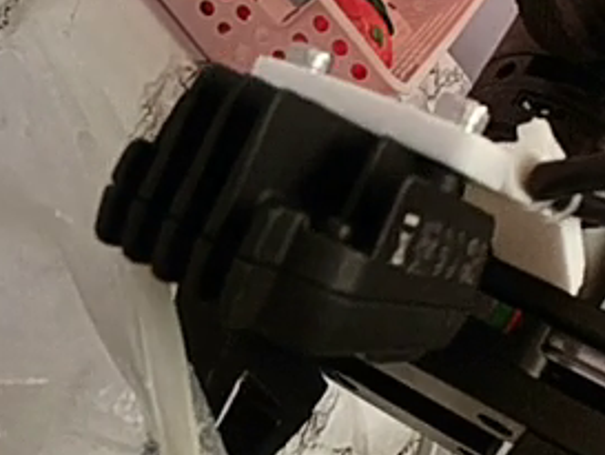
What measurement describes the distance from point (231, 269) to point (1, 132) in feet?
0.754

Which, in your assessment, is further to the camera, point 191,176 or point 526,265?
point 526,265

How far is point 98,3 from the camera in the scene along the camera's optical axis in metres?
0.351

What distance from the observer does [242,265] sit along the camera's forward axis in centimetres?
7.2

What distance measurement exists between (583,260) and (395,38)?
0.455 metres

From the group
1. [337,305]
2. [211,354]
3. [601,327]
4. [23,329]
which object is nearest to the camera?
[337,305]

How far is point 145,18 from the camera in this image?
0.371m

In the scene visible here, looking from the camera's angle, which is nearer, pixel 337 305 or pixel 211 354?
pixel 337 305

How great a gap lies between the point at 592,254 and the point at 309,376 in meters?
0.080

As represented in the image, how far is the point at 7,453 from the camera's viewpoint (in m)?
0.221

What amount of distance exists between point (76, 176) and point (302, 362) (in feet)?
0.473

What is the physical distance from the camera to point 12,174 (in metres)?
0.267

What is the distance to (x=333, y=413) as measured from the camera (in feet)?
1.120

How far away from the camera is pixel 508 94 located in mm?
177

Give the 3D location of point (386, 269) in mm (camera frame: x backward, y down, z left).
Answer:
(-80, 4, -9)

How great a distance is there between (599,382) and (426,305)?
6.2 cm

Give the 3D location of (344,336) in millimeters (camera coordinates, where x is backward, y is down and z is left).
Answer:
(-77, 11, -4)

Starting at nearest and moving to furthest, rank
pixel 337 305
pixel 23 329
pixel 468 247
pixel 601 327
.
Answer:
pixel 337 305 < pixel 468 247 < pixel 601 327 < pixel 23 329

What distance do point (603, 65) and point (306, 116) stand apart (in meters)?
0.111

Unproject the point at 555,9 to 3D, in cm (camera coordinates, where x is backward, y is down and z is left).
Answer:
(-16.2, -4.9, -5.9)

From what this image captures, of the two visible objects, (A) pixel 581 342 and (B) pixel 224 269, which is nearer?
(B) pixel 224 269

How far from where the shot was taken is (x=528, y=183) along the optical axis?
0.361 feet

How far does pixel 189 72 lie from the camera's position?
0.378 m
